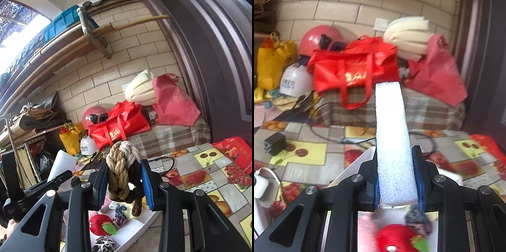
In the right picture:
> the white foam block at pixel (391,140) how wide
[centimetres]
Measured across, the white foam block at pixel (391,140) comes to 2.2 centimetres.
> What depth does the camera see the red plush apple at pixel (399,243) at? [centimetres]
The red plush apple at pixel (399,243) sits 14.5 centimetres from the camera.
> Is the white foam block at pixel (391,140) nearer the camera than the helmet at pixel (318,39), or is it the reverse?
Weighing the white foam block at pixel (391,140) against the helmet at pixel (318,39) for camera distance, the nearer is the white foam block.
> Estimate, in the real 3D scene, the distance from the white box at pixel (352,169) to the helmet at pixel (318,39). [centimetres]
Measured point to point, the white box at pixel (352,169) and the helmet at pixel (318,39) are 58.8 centimetres apart.
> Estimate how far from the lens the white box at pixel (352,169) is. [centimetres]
The camera sees the white box at pixel (352,169) at a depth of 30.0 centimetres.
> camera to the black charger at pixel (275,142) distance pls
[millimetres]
The camera sees the black charger at pixel (275,142) at a depth of 292 millimetres.
